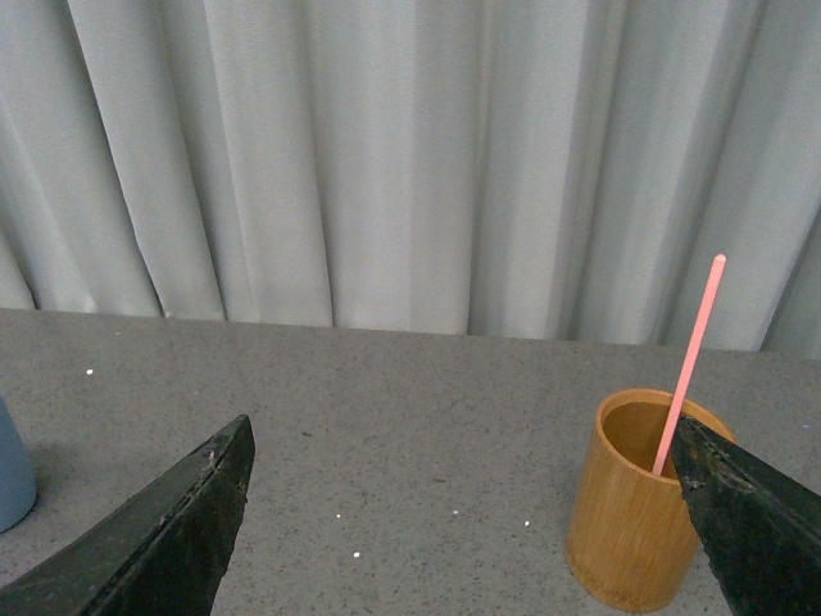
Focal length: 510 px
The distance from the fingertips to the pink chopstick near (692,361) is 0.280 meters.
To bring the fingertips to the bamboo holder near (642,502), the gripper must move 0.124 meters to the right, 0.169 meters down and 0.122 meters forward.
